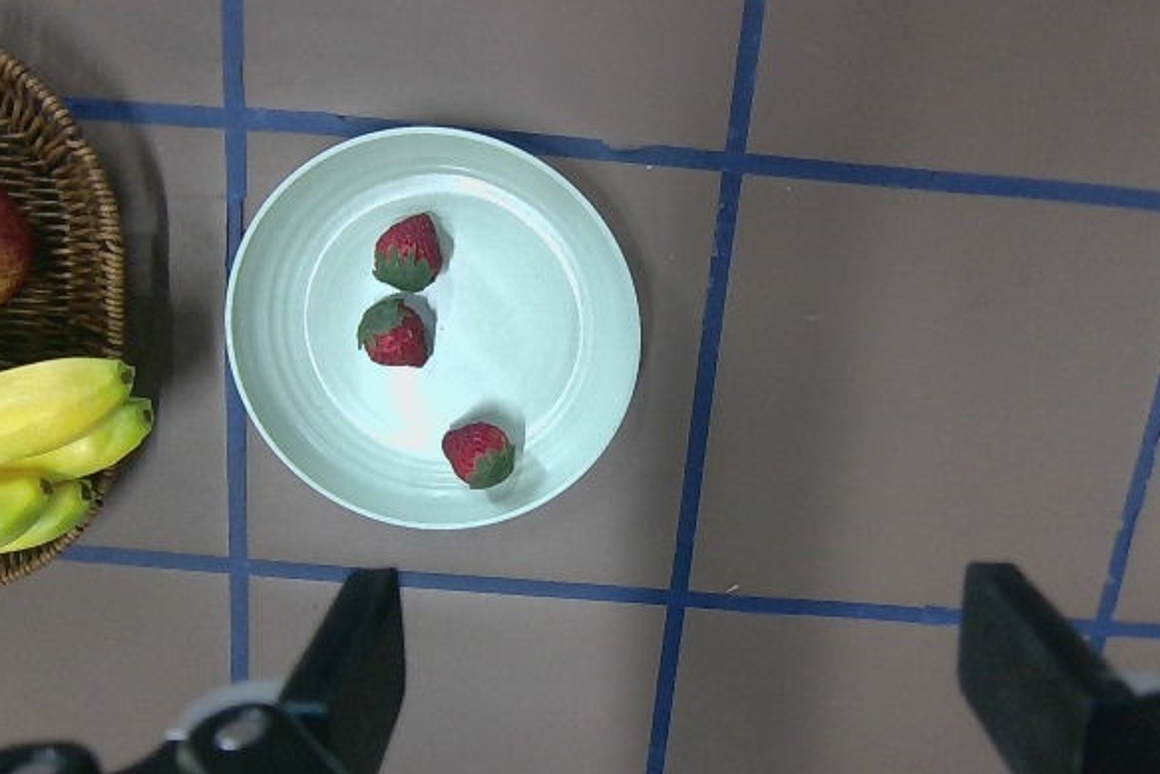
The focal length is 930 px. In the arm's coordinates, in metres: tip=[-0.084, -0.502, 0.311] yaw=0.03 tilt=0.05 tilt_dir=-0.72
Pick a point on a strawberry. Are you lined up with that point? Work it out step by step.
Strawberry: pixel (480, 450)
Going straight down, the gripper lands at: (628, 296)
Gap right in the picture ≈ -0.073 m
Gap up in the picture ≈ -0.074 m
Picture right, in the arm's axes = (cos(yaw), sin(yaw)) = (cos(0.03), sin(0.03)) = (1.000, 0.030)
Picture up, in the arm's axes = (-sin(yaw), cos(yaw)) = (-0.030, 1.000)
Move = gap right × picture right + gap up × picture up = -0.073 × (1.000, 0.030) + (-0.074) × (-0.030, 1.000) = (-0.071, -0.076) m
Target = tip + move = (-0.084, -0.502) + (-0.071, -0.076) = (-0.155, -0.578) m
Length of the move = √((-0.071)² + (-0.076)²) = 0.104 m
Lined up (within 0.02 m)? 0.104 ≥ 0.02, so no
